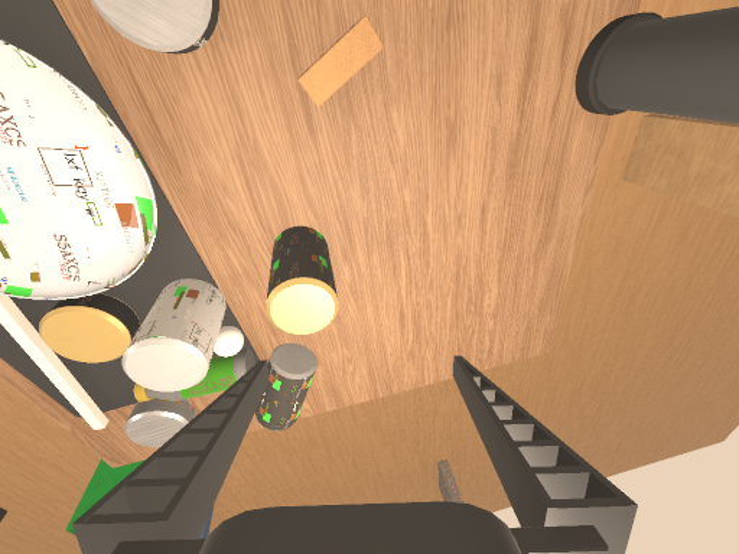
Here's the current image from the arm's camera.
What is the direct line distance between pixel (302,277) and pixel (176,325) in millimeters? 142 mm
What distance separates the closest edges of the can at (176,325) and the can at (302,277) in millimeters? 80 mm
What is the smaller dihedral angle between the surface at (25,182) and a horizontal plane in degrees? 0 deg
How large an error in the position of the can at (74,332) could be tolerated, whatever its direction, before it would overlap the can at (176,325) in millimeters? 31 mm
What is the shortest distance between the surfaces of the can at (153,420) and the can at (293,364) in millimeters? 95 mm
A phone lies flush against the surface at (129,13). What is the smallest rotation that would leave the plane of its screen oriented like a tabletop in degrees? 0 deg
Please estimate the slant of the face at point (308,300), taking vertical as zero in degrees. 90 deg
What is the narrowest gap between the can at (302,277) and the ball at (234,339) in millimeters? 104 mm
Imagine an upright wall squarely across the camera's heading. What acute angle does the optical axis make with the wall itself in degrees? 35 deg
